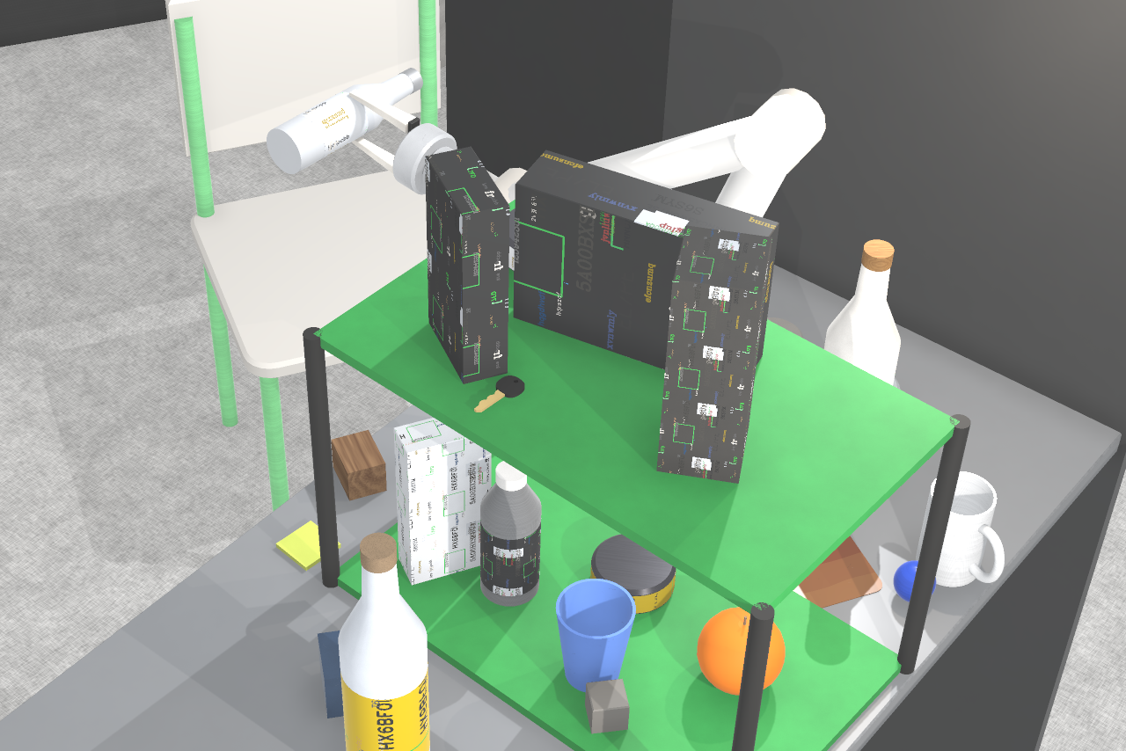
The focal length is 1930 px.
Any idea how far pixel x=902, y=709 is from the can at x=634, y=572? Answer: Roughly 0.88 meters
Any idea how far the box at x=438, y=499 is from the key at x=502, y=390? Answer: Roughly 0.23 meters
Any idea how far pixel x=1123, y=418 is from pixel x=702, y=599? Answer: Roughly 0.55 meters
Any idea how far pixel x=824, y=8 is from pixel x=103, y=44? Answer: Roughly 2.60 meters
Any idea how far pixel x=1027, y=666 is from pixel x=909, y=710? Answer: Roughly 0.24 meters
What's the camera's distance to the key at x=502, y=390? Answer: Roughly 1.68 meters
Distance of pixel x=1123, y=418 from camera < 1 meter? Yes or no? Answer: No
